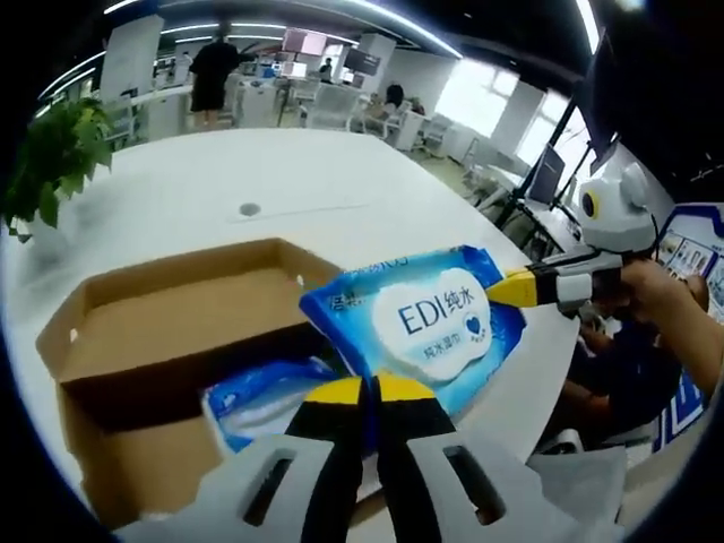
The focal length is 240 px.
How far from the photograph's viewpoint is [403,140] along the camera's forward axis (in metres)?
3.708

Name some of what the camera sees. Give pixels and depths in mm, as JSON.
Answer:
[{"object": "shoe box", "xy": [170, 328], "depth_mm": 149}, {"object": "blue wipes pack", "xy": [421, 322], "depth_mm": 145}]

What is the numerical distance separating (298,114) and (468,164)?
3.517 metres

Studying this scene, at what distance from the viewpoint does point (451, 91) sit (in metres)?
3.992

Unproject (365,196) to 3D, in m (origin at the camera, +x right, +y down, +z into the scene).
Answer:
(-0.011, -0.174, 0.551)

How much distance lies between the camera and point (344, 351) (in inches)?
4.70

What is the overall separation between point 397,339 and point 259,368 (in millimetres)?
120

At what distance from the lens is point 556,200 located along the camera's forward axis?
1320mm

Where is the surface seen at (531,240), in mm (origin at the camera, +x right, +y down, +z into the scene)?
(1481, -269, 1839)

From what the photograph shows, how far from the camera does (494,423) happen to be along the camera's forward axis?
0.798 ft

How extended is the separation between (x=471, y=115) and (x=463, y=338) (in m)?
5.418

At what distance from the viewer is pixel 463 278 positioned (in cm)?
18.4

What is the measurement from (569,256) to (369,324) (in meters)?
0.204

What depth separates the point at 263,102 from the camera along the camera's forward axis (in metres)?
2.058

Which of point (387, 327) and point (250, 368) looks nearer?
point (387, 327)

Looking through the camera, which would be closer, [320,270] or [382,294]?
[382,294]

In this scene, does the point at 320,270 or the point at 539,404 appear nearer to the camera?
the point at 320,270

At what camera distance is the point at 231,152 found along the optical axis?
1.763 feet
